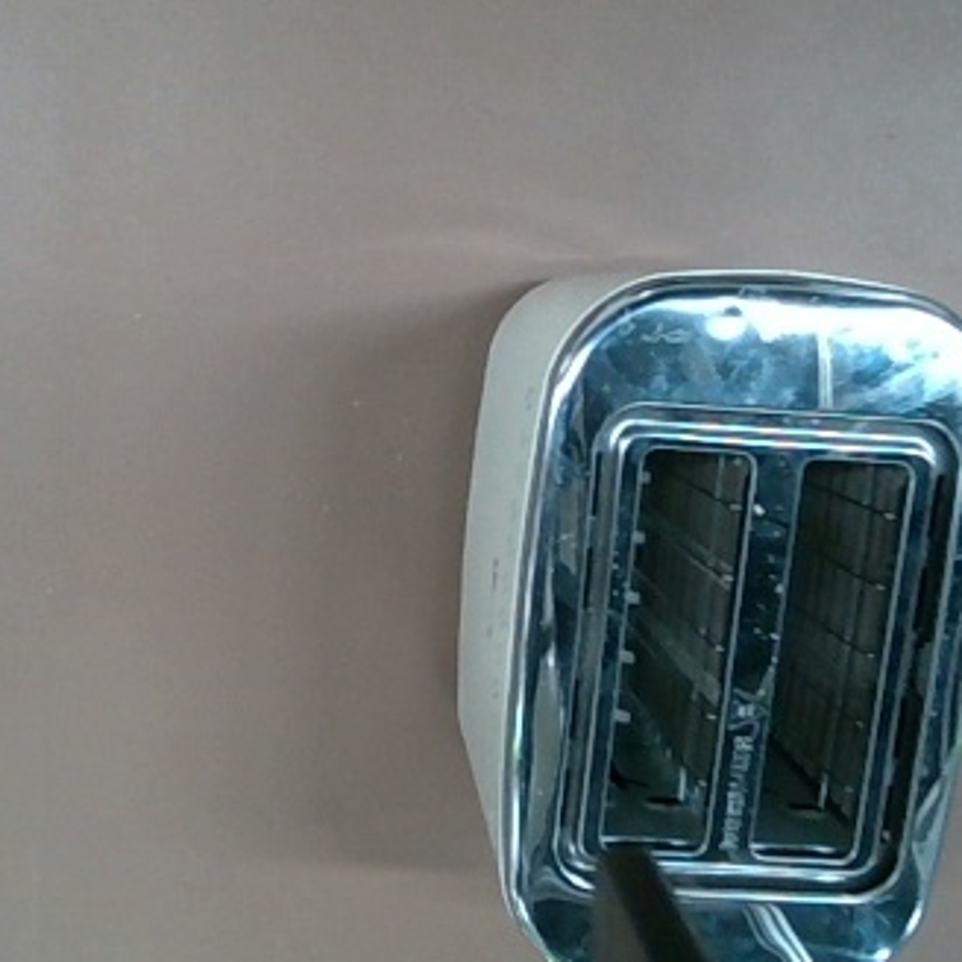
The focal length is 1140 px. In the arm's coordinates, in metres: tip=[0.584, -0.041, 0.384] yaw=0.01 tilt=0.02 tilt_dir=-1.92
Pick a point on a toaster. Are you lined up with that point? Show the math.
Toaster: at (749, 632)
Going straight down, the gripper lands at: (320, 477)
Gap right in the image ≈ 0.146 m
Gap up in the image ≈ -0.027 m
Image right, in the arm's axes = (cos(yaw), sin(yaw)) = (cos(0.01), sin(0.01)) = (1.000, 0.010)
Image up, in the arm's axes = (-sin(yaw), cos(yaw)) = (-0.010, 1.000)
Move = gap right * image right + gap up * image up = 0.146 * (1.000, 0.010) + (-0.027) * (-0.010, 1.000) = (0.146, -0.026) m
Goal = tip + move = (0.584, -0.041) + (0.146, -0.026) = (0.730, -0.067) m
Distance to move = sqrt(0.146^2 + (-0.026)^2) = 0.148 m
Lined up (within 0.02 m)? 0.148 >= 0.02, so no
